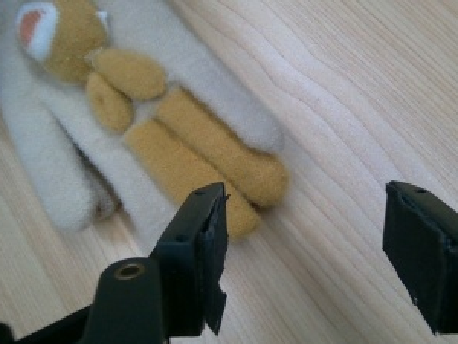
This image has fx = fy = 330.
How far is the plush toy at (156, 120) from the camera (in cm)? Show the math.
Actual size ≈ 12.8 cm
Edge pixels: (6, 120), (274, 120)
Size in the image = 274 - 6 = 268 px
Depth = focal length × actual size / size in the image = 330 × 12.8 / 268 = 15.8 cm
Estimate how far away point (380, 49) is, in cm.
18.5
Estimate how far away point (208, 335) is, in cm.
14.6
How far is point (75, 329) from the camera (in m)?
0.063
